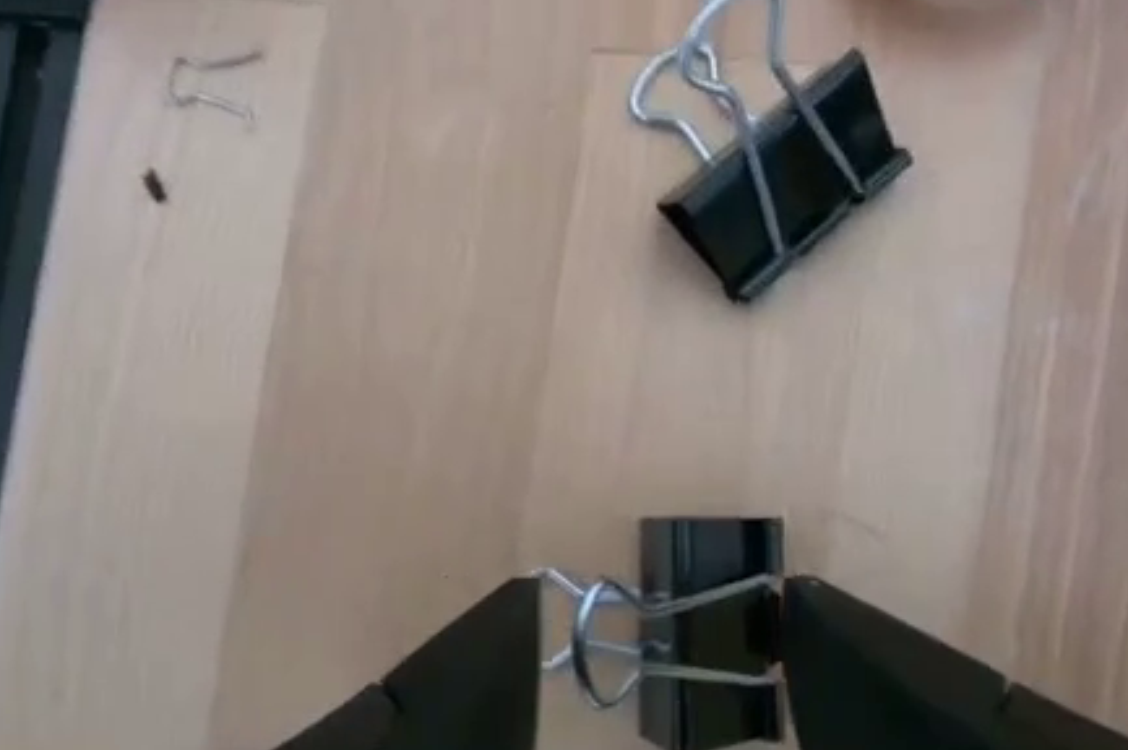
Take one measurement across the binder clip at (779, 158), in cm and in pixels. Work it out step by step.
Actual size: about 3.9 cm
Opposite edges: (681, 42), (836, 225)
Size in pixels = sqrt((836 - 681)^2 + (225 - 42)^2) = 240 px
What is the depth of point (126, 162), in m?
0.144
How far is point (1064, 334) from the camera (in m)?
0.125
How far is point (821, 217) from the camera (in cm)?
12.7
